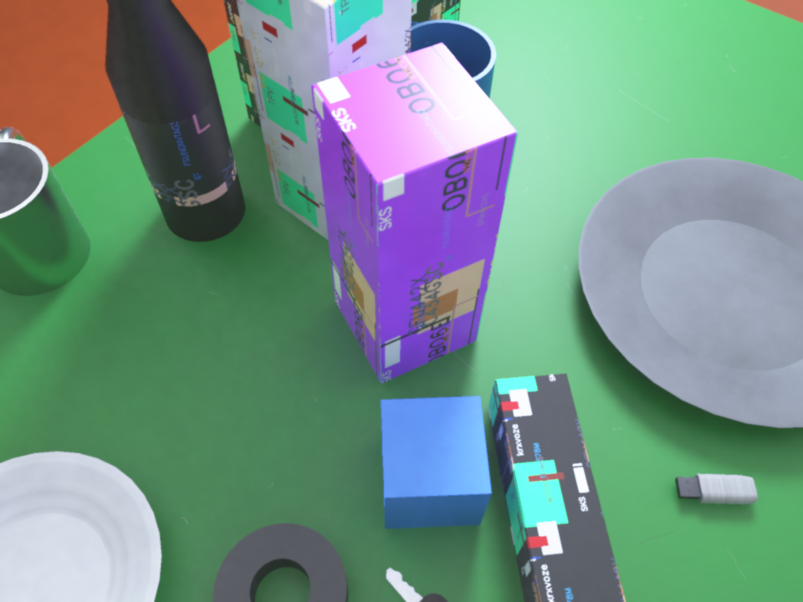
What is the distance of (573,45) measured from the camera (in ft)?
2.18

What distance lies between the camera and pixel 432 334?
17.84 inches

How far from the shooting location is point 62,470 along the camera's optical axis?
0.42 metres

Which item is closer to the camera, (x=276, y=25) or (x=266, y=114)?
(x=276, y=25)

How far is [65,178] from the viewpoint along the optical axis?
22.39 inches

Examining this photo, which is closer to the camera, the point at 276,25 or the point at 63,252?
the point at 276,25

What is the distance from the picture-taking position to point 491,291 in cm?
51.6

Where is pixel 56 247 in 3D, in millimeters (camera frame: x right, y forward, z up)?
(-230, 489, 35)

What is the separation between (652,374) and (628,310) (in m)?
0.05

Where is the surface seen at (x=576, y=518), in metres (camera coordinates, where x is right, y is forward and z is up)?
(0.093, 0.389, -0.115)

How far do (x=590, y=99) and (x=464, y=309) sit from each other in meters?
0.28

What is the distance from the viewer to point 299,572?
16.14 inches

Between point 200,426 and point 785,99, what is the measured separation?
548mm

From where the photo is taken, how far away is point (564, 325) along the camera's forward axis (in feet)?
1.64

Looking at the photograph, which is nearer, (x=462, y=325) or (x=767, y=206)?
(x=462, y=325)

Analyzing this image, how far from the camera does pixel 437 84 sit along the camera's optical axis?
35.2cm

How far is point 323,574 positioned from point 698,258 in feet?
1.11
